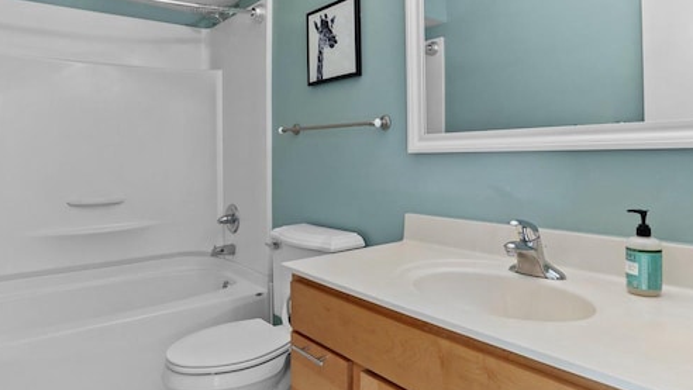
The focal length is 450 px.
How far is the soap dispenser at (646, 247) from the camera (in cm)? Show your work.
Edges: (644, 209), (643, 296)
True size ≈ 17.6 cm
Size in the image = √((644 - 643)² + (296 - 209)²) = 87 px
Depth = focal length · true size / size in the image = 450 · 17.6 / 87 = 91.0 cm
